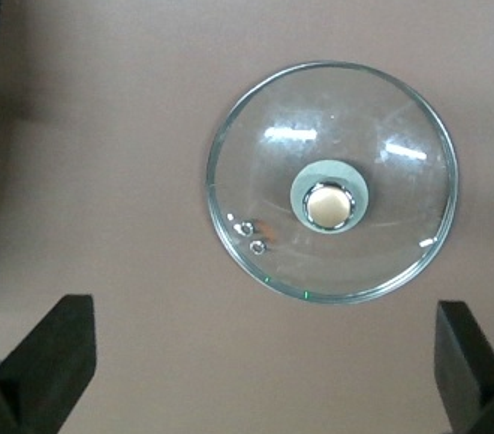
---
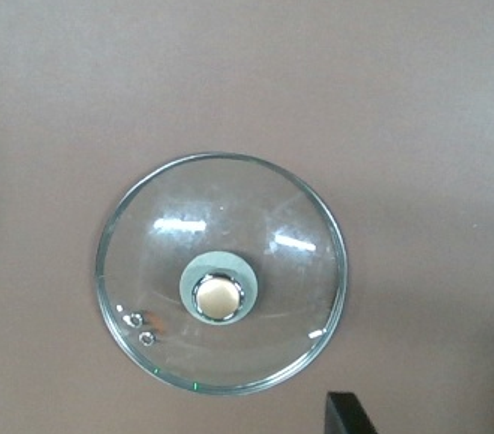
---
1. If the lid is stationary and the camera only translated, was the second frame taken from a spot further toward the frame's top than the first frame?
Yes
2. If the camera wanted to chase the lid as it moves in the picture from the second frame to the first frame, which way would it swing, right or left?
Right
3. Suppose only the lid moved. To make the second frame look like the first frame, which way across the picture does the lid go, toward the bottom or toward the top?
Toward the top
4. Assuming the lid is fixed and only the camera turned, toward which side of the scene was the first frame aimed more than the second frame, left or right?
Left
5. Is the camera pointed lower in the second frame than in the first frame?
No
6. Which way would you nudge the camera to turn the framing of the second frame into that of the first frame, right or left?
Left
